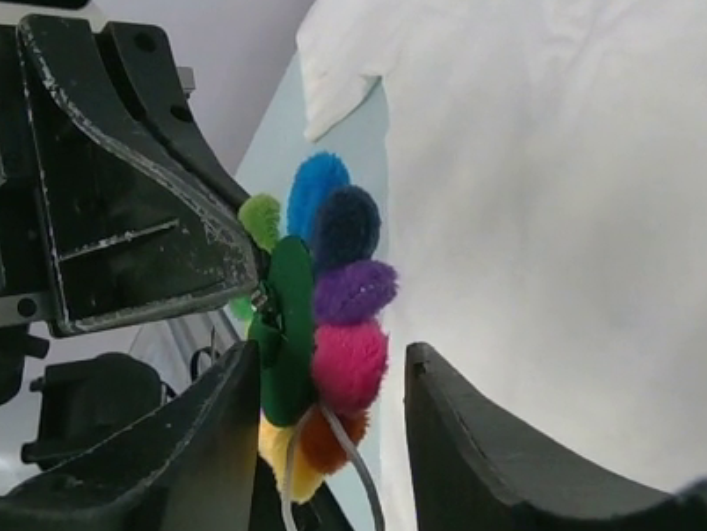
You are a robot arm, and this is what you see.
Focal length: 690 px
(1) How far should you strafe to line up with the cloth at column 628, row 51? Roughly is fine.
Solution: 14 centimeters right
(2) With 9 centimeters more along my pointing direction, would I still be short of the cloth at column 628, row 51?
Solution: Yes
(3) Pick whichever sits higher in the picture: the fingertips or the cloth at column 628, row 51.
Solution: The cloth at column 628, row 51
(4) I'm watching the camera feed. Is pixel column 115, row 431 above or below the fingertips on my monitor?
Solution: Below
